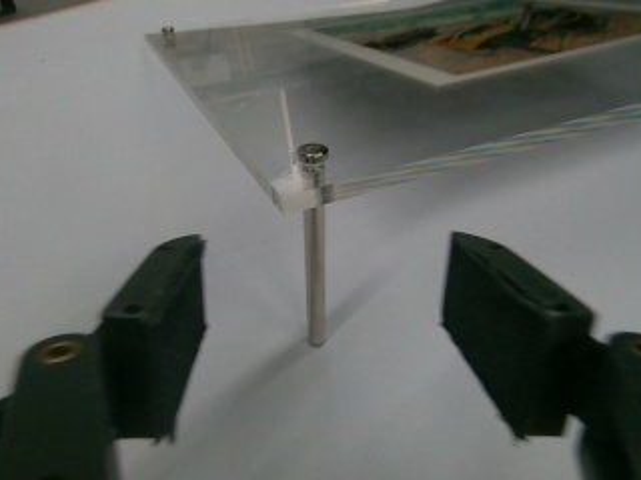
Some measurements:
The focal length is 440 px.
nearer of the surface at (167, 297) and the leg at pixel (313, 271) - The surface at (167, 297)
